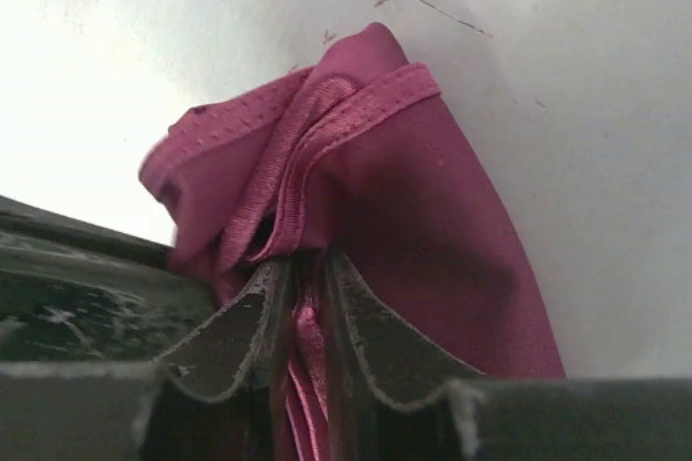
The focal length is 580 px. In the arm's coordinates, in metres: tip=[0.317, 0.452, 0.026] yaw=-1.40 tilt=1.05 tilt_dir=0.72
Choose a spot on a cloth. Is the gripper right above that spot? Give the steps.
Cloth: pixel (330, 161)
Spot straight below the gripper: (306, 259)
Gap right in the image ~ 0.022 m
Gap up in the image ~ 0.026 m
Image right, in the arm's axes = (cos(yaw), sin(yaw)) = (cos(-1.40), sin(-1.40)) = (0.170, -0.985)
Image up, in the arm's axes = (-sin(yaw), cos(yaw)) = (0.985, 0.170)
Move = gap right * image right + gap up * image up = 0.022 * (0.170, -0.985) + 0.026 * (0.985, 0.170) = (0.029, -0.017) m
New position = tip + move = (0.317, 0.452) + (0.029, -0.017) = (0.346, 0.435) m
Distance to move = sqrt(0.029**2 + (-0.017)**2) = 0.034 m
Lined up (within 0.02 m)? 0.034 >= 0.02, so no
